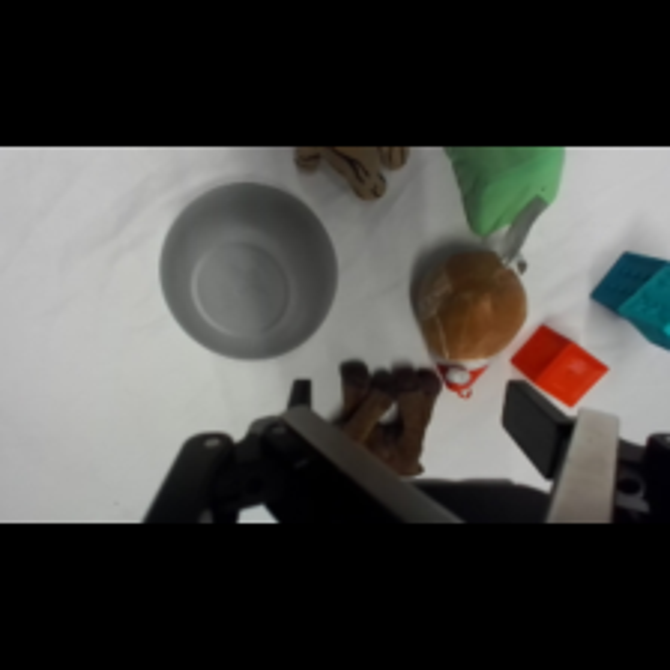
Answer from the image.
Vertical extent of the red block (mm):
50
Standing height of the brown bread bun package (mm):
83
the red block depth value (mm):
365
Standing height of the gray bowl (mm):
65
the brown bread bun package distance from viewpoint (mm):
304
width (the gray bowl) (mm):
154
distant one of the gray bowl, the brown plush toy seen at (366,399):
brown plush toy
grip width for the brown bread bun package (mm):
94
